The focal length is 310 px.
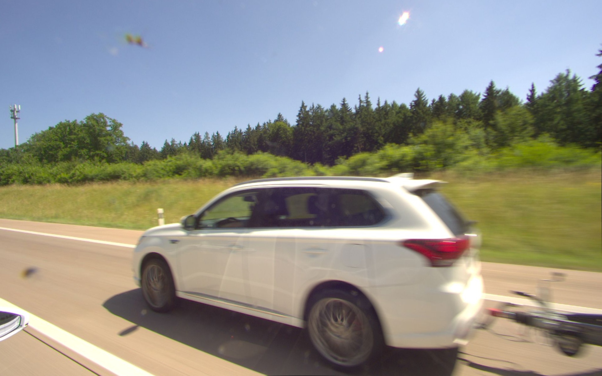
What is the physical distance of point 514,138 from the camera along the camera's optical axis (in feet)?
115

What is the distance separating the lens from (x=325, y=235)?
2.82 meters

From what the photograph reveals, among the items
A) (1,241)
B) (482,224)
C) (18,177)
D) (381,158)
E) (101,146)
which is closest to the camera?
(482,224)

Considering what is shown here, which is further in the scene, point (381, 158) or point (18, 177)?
point (18, 177)

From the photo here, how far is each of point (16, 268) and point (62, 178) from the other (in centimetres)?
4772

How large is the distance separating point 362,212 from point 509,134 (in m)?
41.4

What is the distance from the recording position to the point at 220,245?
11.3 ft

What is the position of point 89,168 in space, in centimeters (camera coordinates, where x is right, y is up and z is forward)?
(-2737, 312, 3972)

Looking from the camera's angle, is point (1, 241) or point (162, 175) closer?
point (1, 241)

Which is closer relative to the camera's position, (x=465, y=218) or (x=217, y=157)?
(x=465, y=218)

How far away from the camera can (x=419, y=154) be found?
19728 millimetres

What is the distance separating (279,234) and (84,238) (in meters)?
11.4

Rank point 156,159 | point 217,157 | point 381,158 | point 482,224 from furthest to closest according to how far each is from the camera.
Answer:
1. point 156,159
2. point 217,157
3. point 381,158
4. point 482,224

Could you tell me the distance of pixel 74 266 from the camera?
22.2 feet

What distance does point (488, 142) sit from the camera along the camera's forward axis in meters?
37.6

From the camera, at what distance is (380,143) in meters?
76.0

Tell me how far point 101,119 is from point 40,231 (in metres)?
78.0

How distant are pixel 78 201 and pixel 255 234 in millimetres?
31923

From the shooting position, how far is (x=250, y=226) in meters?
2.98

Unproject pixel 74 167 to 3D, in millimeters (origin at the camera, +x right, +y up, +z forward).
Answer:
(-35900, 4024, 48615)

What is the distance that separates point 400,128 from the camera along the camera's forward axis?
77466 millimetres

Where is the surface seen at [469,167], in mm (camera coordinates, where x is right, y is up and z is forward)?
(10269, 1571, 18851)

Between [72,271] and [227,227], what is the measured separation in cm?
468
